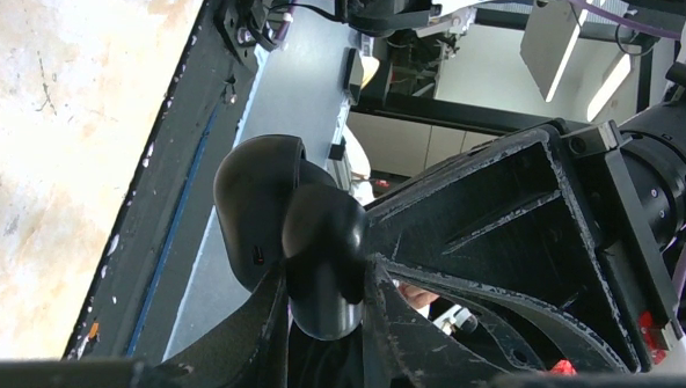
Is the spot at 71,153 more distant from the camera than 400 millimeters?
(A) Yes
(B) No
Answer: B
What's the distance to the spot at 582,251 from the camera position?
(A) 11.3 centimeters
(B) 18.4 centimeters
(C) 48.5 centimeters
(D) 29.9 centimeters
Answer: B
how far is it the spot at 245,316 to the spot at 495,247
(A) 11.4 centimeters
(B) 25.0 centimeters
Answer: A
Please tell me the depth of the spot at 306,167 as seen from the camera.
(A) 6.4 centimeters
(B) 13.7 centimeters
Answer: B
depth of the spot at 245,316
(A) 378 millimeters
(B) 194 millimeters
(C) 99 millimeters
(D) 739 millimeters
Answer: C
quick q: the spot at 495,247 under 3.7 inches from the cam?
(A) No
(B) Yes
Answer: A
